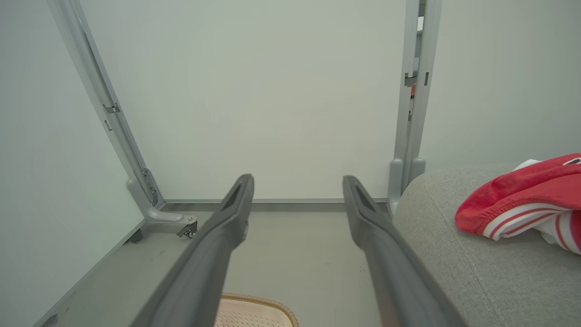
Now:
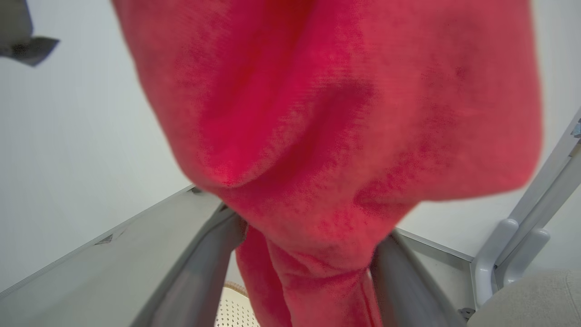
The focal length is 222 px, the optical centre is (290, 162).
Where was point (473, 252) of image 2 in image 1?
[385, 194]
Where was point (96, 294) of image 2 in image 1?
out of view
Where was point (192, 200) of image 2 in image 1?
[133, 251]
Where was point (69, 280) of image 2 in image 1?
out of view
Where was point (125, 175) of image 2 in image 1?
[49, 246]
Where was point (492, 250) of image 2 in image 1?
[395, 186]
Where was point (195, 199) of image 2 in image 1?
[137, 248]
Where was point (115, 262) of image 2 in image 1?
out of view
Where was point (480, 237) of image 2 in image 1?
[384, 180]
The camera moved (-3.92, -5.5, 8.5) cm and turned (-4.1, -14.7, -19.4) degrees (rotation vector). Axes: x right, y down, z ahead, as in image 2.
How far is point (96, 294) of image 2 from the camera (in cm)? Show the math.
Same point in image 1: out of view, so can't triangulate
Depth ≈ 53.0 cm
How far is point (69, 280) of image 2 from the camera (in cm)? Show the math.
Same point in image 1: out of view, so can't triangulate
Depth ≈ 54.7 cm
